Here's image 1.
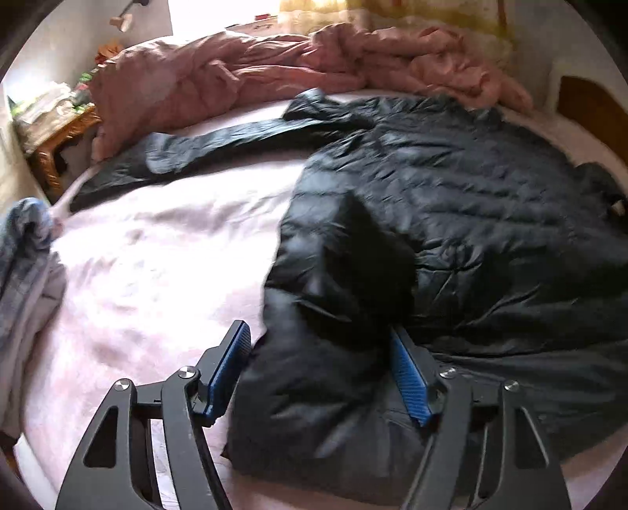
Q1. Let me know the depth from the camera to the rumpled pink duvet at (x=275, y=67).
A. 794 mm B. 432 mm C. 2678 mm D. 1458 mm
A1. B

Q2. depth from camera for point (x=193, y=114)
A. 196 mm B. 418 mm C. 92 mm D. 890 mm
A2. B

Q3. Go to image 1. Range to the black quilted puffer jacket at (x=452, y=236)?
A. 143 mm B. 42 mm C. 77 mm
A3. A

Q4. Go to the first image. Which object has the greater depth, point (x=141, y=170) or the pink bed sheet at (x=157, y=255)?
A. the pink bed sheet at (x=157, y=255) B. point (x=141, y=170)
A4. B

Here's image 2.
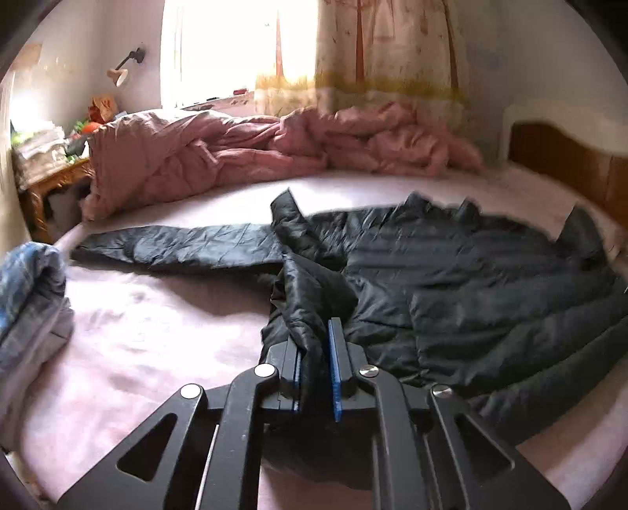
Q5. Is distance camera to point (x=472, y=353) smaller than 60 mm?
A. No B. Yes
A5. A

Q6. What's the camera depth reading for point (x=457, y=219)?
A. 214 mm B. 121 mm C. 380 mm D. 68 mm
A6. C

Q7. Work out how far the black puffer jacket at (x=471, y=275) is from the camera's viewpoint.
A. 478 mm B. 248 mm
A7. B

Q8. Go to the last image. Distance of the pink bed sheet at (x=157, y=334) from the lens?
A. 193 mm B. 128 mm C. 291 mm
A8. A

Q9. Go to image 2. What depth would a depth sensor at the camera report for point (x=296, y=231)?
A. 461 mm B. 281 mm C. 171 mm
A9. B

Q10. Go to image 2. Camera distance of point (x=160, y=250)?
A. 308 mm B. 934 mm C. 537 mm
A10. A

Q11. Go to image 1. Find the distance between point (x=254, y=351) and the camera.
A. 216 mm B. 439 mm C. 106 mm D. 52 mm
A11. C

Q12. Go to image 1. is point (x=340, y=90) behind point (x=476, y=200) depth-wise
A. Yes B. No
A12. A

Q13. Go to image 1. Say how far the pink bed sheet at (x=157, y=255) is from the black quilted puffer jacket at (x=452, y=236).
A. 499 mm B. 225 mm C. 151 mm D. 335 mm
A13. B

